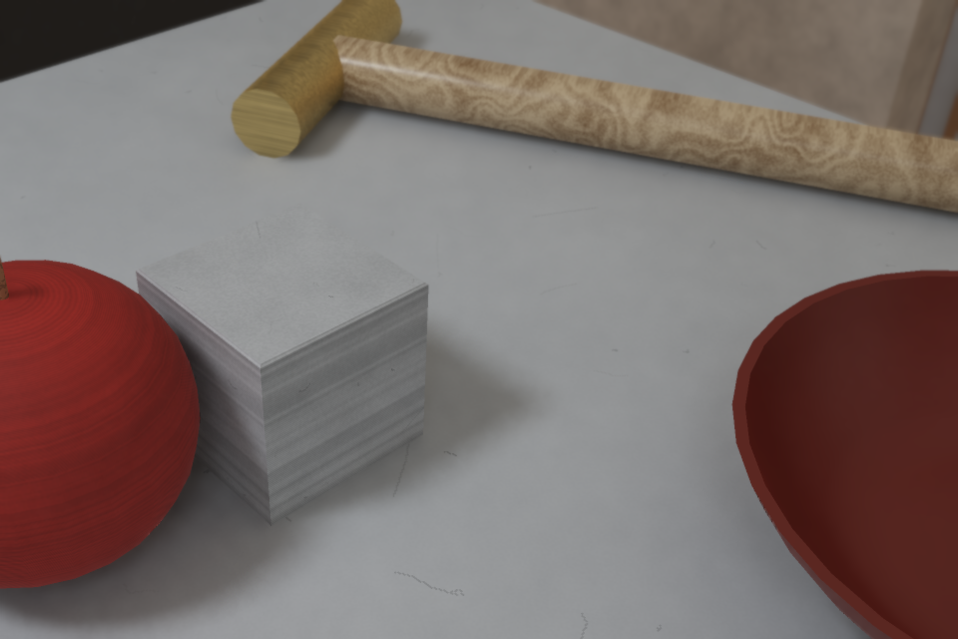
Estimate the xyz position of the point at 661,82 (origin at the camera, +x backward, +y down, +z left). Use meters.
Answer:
(-0.497, -0.101, -0.077)

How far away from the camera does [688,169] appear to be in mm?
436

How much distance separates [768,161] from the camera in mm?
418

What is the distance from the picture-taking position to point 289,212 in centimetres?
30.1

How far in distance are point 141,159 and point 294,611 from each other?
21.6 cm

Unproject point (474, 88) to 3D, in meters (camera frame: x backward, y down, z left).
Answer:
(-0.436, -0.086, 0.002)

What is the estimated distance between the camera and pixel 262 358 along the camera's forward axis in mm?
252

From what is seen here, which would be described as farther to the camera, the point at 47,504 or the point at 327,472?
the point at 327,472

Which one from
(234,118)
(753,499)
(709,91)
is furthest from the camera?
(709,91)

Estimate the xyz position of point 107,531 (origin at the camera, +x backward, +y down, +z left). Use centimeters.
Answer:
(-23.7, 4.3, 7.5)

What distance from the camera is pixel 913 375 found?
1.041ft

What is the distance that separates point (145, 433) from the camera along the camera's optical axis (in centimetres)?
23.7

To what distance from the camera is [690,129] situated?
0.421m

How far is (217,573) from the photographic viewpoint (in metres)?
0.267

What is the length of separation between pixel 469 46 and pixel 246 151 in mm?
133

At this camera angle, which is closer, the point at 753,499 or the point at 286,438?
the point at 286,438

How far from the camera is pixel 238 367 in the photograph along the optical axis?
10.16 inches

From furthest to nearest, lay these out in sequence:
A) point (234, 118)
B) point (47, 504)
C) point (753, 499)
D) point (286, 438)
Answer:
point (234, 118) → point (753, 499) → point (286, 438) → point (47, 504)

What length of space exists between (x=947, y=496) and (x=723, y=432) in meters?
0.058

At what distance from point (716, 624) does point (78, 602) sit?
0.142 metres

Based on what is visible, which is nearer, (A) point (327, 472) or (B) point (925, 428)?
(A) point (327, 472)

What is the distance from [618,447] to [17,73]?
0.408 m

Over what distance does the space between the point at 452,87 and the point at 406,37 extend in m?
0.094
